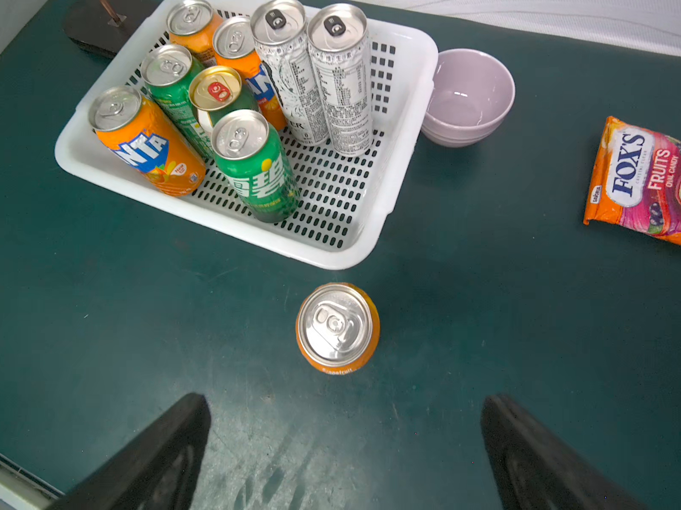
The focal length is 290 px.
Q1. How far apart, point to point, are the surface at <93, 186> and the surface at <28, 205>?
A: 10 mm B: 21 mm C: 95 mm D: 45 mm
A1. C

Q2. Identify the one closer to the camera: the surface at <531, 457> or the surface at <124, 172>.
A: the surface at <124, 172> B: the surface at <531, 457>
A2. B

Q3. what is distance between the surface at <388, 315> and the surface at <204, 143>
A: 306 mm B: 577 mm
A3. A

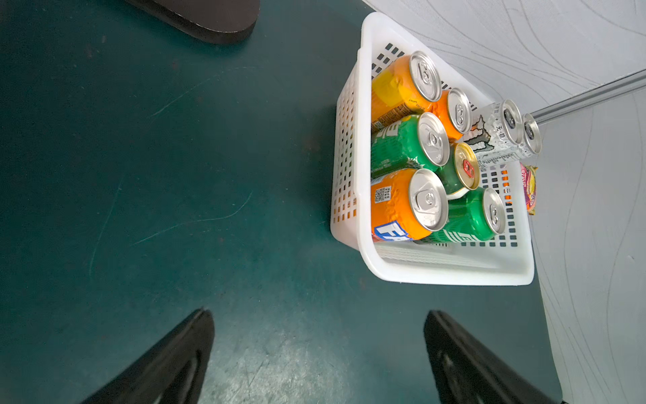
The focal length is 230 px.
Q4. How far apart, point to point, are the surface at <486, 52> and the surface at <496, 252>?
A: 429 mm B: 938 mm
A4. A

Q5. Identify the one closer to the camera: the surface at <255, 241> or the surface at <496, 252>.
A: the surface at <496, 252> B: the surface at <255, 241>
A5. B

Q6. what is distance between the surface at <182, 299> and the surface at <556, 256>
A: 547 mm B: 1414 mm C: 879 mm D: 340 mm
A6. C

